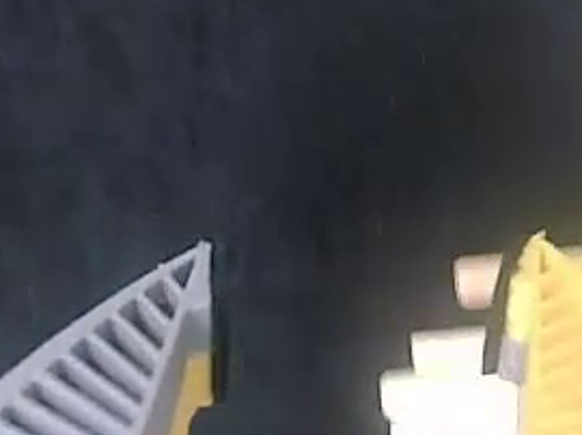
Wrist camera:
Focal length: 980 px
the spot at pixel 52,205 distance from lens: 5.9 inches
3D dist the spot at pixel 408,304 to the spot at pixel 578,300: 1.5 inches
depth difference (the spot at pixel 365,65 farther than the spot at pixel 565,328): 1.2 inches
